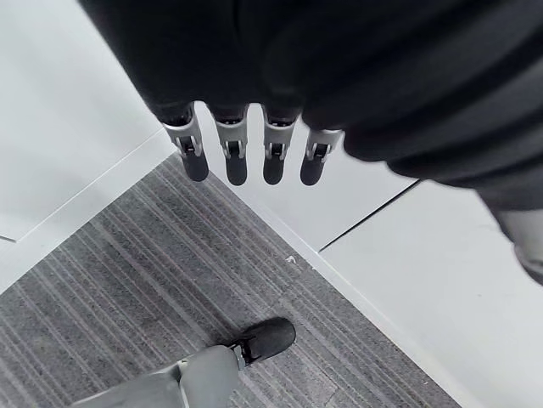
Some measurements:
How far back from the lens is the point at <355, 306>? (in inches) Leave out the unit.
22.7
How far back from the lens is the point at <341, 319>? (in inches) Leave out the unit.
22.7
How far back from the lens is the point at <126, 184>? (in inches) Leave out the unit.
23.7
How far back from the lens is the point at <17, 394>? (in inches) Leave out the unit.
20.1
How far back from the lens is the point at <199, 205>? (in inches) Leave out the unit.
24.8
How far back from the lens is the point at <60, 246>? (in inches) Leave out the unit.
23.2
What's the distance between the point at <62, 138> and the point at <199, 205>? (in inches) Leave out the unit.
11.2
